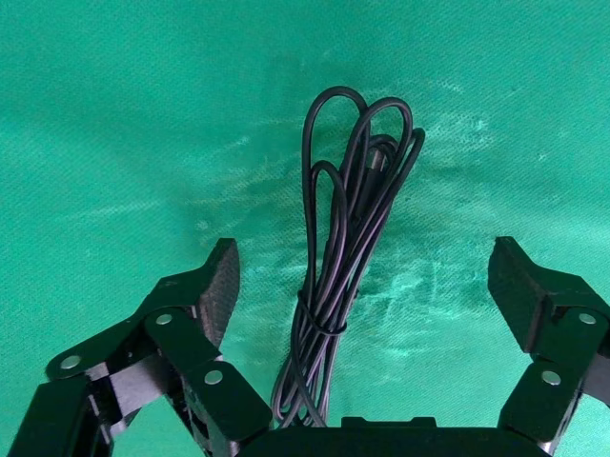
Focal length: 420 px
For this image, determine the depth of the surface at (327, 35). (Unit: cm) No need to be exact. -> 15 cm.
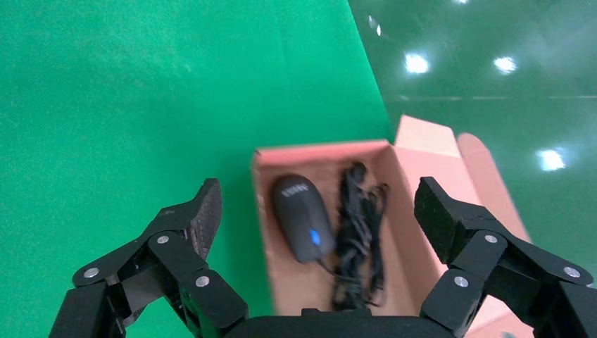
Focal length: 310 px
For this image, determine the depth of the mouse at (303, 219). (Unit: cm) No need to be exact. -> 32 cm.
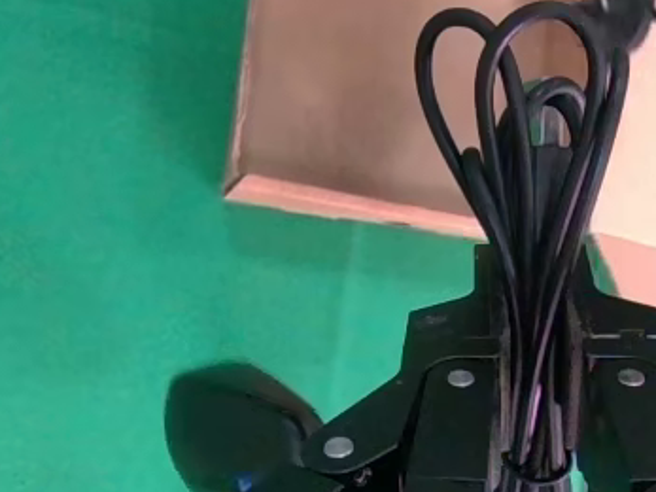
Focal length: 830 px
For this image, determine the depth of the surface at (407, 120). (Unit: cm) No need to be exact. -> 43 cm.
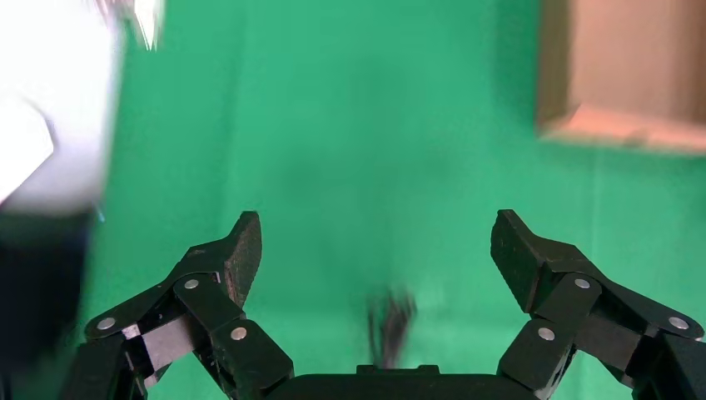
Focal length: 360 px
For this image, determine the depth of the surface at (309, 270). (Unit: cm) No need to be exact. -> 29 cm.
